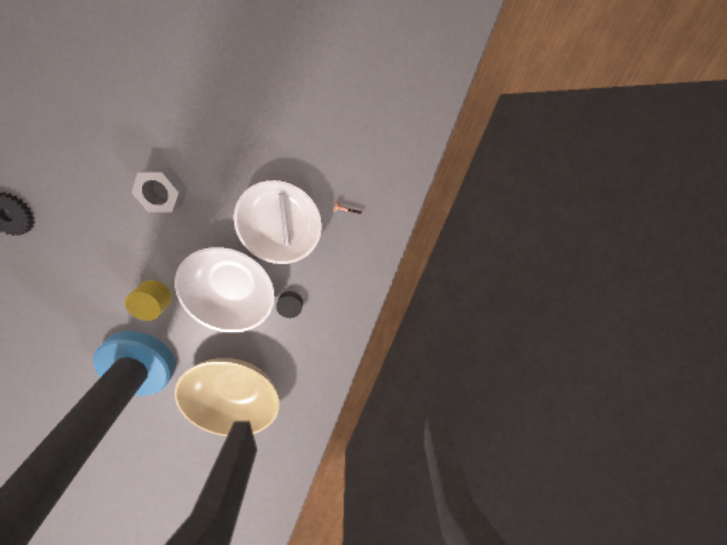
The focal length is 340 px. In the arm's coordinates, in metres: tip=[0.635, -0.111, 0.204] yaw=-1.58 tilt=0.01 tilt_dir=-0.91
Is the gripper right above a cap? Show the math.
Cap: at (290, 304)
Where the gripper would land: (350, 205)
Offset right in the image ~ -0.075 m
Offset up in the image ~ -0.110 m
Image right, in the arm's axes = (cos(yaw), sin(yaw)) = (cos(-1.58), sin(-1.58)) = (-0.009, -1.000)
Image up, in the arm's axes = (-sin(yaw), cos(yaw)) = (1.000, -0.009)
Move = offset right * image right + offset up * image up = -0.075 * (-0.009, -1.000) + (-0.110) * (1.000, -0.009) = (-0.109, 0.076) m
New position = tip + move = (0.635, -0.111) + (-0.109, 0.076) = (0.526, -0.035) m
Length of the move = sqrt((-0.109)**2 + 0.076**2) = 0.133 m
Lined up (within 0.02 m)? 0.133 >= 0.02, so no
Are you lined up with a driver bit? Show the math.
Driver bit: at (284, 219)
Where the gripper would land: (350, 205)
Offset right in the image ~ -0.068 m
Offset up in the image ~ -0.008 m
Image right, in the arm's axes = (cos(yaw), sin(yaw)) = (cos(-1.58), sin(-1.58)) = (-0.009, -1.000)
Image up, in the arm's axes = (-sin(yaw), cos(yaw)) = (1.000, -0.009)
Move = offset right * image right + offset up * image up = -0.068 * (-0.009, -1.000) + (-0.008) * (1.000, -0.009) = (-0.007, 0.068) m
New position = tip + move = (0.635, -0.111) + (-0.007, 0.068) = (0.628, -0.043) m
Length of the move = sqrt((-0.007)**2 + 0.068**2) = 0.068 m
Lined up (within 0.02 m)? 0.068 >= 0.02, so no
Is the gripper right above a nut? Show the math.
Nut: at (152, 197)
Where the gripper would land: (350, 205)
Offset right in the image ~ -0.195 m
Offset up in the image ~ 0.018 m
Image right, in the arm's axes = (cos(yaw), sin(yaw)) = (cos(-1.58), sin(-1.58)) = (-0.009, -1.000)
Image up, in the arm's axes = (-sin(yaw), cos(yaw)) = (1.000, -0.009)
Move = offset right * image right + offset up * image up = -0.195 * (-0.009, -1.000) + 0.018 * (1.000, -0.009) = (0.020, 0.195) m
New position = tip + move = (0.635, -0.111) + (0.020, 0.195) = (0.655, 0.084) m
Length of the move = sqrt(0.020**2 + 0.195**2) = 0.196 m
Lined up (within 0.02 m)? 0.196 >= 0.02, so no
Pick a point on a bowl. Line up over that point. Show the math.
Bowl: at (267, 222)
Where the gripper would land: (350, 205)
Offset right in the image ~ -0.088 m
Offset up in the image ~ -0.013 m
Image right, in the arm's axes = (cos(yaw), sin(yaw)) = (cos(-1.58), sin(-1.58)) = (-0.009, -1.000)
Image up, in the arm's axes = (-sin(yaw), cos(yaw)) = (1.000, -0.009)
Move = offset right * image right + offset up * image up = -0.088 * (-0.009, -1.000) + (-0.013) * (1.000, -0.009) = (-0.012, 0.088) m
New position = tip + move = (0.635, -0.111) + (-0.012, 0.088) = (0.623, -0.023) m
Length of the move = sqrt((-0.012)**2 + 0.088**2) = 0.089 m
Lined up to begin with (within 0.02 m)? 0.089 >= 0.02, so no
